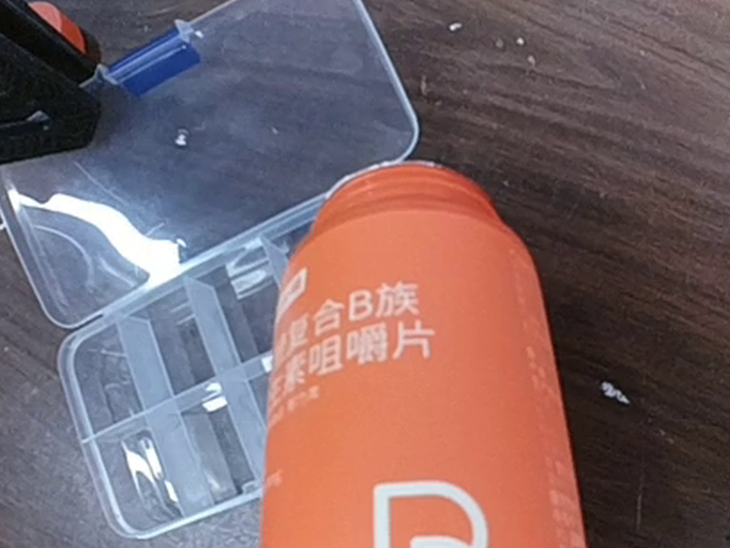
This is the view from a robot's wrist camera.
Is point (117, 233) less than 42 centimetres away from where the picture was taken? yes
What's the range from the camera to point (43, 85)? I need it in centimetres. about 14.4 centimetres
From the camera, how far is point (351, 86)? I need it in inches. about 7.4 inches
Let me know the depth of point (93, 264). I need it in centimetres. about 19.5 centimetres
